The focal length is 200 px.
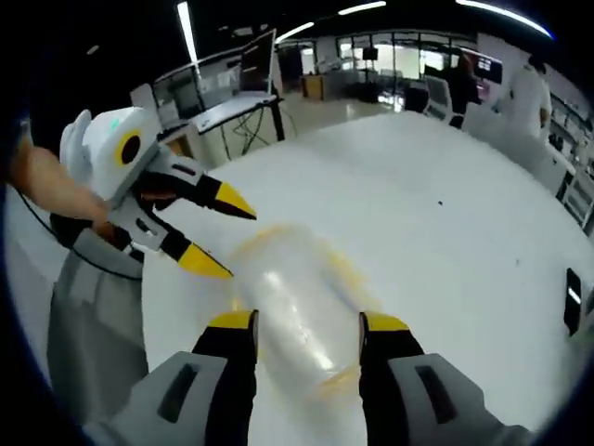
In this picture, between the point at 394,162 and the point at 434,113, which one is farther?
the point at 434,113

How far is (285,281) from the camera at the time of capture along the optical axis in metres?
0.260

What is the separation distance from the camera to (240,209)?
182 mm

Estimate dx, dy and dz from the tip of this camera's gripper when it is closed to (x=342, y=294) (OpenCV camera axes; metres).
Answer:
(0.035, 0.031, 0.107)

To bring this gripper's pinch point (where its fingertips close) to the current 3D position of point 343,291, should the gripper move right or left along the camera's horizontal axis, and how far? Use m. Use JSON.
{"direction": "right", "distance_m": 0.037}

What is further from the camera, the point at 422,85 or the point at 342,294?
the point at 422,85

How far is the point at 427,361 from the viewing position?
1.92 inches

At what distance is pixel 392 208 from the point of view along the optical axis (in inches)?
12.76

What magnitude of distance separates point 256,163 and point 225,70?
16.182 ft

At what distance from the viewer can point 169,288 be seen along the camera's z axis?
269 millimetres

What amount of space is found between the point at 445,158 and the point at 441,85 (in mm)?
1857

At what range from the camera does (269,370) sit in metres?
0.177

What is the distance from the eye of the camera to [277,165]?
487 millimetres

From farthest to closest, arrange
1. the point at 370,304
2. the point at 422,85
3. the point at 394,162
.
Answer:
the point at 422,85
the point at 394,162
the point at 370,304

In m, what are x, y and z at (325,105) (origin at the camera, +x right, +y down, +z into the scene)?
(0.441, -2.653, 3.762)

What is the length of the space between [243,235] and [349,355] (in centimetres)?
25.0

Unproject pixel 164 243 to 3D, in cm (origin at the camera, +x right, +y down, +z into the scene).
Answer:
(-11.8, 1.5, 13.4)

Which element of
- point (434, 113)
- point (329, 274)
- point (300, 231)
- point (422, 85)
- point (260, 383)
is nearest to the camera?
point (260, 383)

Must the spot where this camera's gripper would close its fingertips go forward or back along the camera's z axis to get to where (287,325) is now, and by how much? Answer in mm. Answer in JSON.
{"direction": "forward", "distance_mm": 88}

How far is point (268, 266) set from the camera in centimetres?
28.0

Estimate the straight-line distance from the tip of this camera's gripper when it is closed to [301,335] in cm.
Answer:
10.7

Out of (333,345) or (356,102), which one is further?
(356,102)

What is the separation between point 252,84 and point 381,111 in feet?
11.602

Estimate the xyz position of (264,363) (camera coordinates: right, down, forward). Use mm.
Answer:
(-48, 159, 184)

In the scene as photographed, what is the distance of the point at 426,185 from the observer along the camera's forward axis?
35.8 centimetres

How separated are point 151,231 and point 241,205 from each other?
9.1 centimetres

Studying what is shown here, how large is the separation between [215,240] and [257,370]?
0.236 metres
